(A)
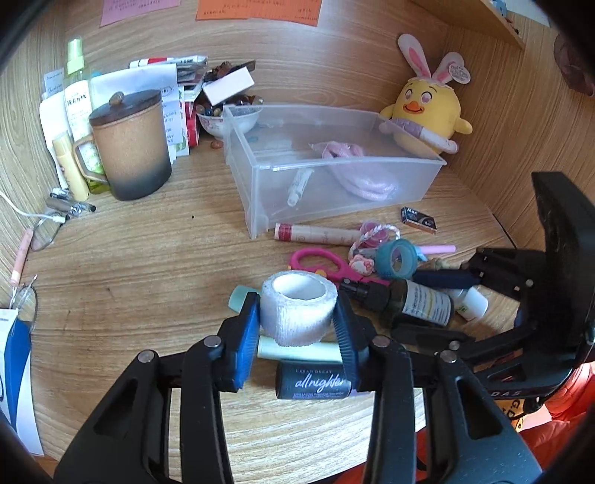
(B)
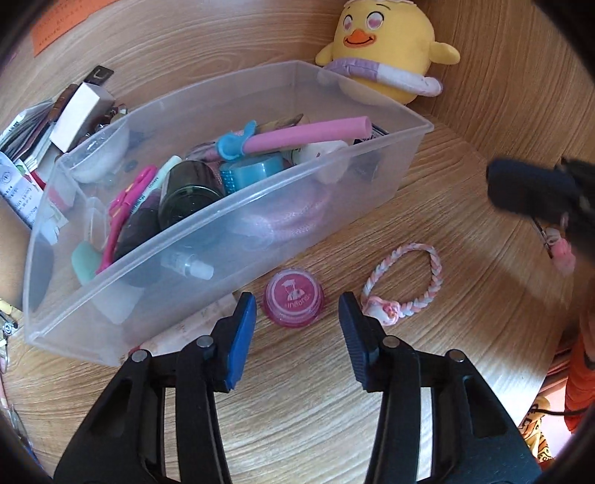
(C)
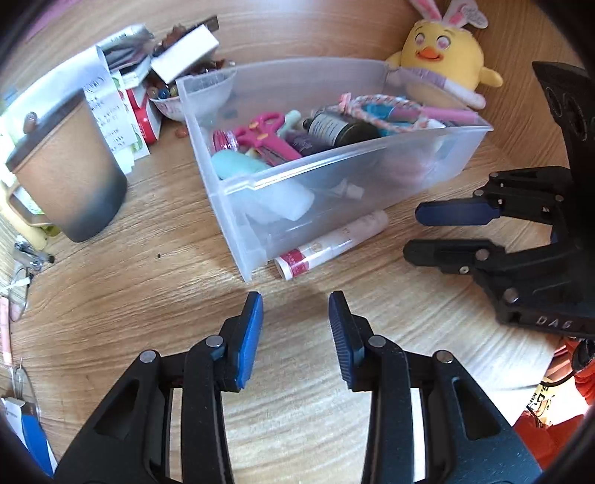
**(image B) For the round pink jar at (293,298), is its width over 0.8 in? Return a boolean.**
true

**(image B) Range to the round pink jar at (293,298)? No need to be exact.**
Around 5 in.

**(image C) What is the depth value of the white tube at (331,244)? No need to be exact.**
I'd say 5 in.

